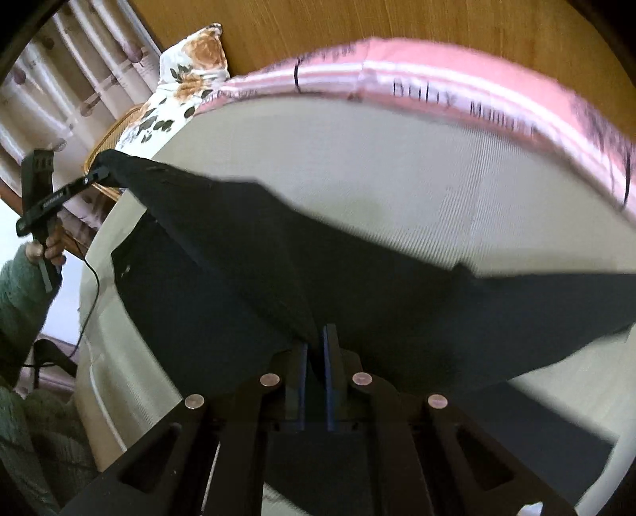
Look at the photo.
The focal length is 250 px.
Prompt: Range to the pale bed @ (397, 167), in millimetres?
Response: Approximately 257 mm.

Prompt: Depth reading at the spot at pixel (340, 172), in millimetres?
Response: I'd say 276 mm.

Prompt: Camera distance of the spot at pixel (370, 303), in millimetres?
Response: Approximately 200 mm.

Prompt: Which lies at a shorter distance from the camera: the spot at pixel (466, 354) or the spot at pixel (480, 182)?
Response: It looks like the spot at pixel (466, 354) is nearer.

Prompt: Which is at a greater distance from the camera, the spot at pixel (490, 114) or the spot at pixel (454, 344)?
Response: The farther one is the spot at pixel (490, 114).

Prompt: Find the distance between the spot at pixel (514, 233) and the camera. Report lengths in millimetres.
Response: Close to 186 mm.

